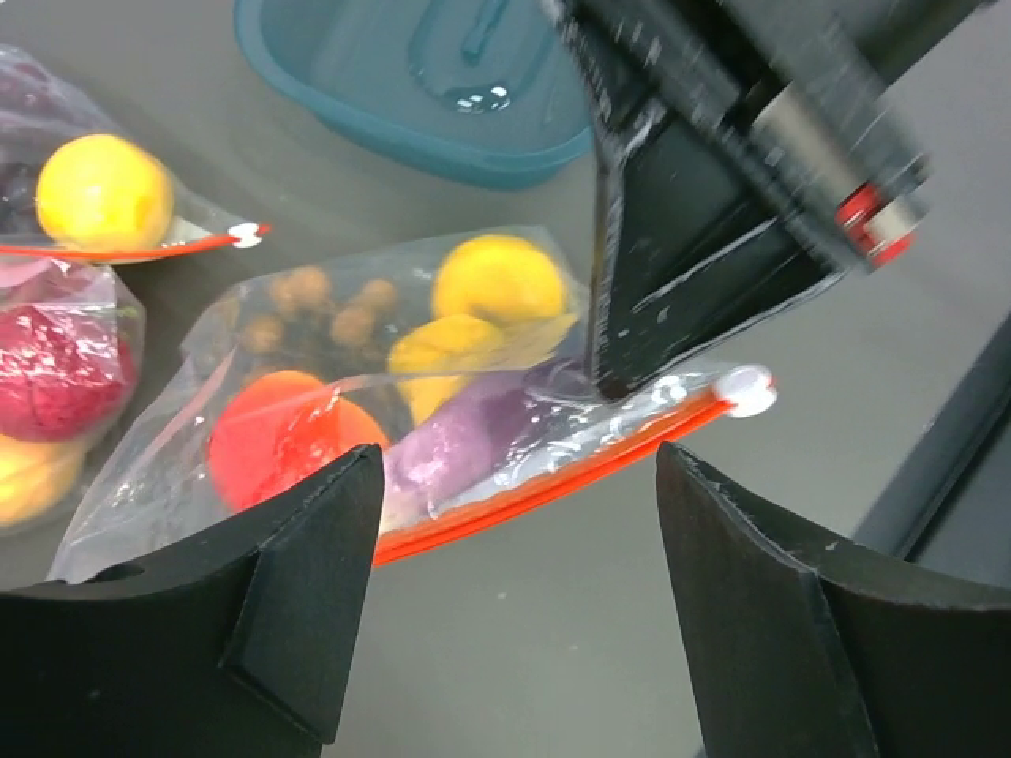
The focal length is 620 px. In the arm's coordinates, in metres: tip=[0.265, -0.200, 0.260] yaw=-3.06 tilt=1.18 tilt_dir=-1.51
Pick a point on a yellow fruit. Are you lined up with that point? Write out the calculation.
Yellow fruit: pixel (103, 196)
Spot straight below the gripper: (512, 486)
Error right in the image ≈ -0.219 m
Error up in the image ≈ 0.166 m
Image right, in the arm's axes = (cos(yaw), sin(yaw)) = (cos(-3.06), sin(-3.06)) = (-0.997, -0.082)
Image up, in the arm's axes = (-sin(yaw), cos(yaw)) = (0.082, -0.997)
Move = error right * image right + error up * image up = -0.219 * (-0.997, -0.082) + 0.166 * (0.082, -0.997) = (0.232, -0.148) m
New position = tip + move = (0.265, -0.200) + (0.232, -0.148) = (0.497, -0.348) m
Length of the move = sqrt(0.232^2 + (-0.148)^2) = 0.275 m
Lined up (within 0.02 m)? 0.275 >= 0.02, so no
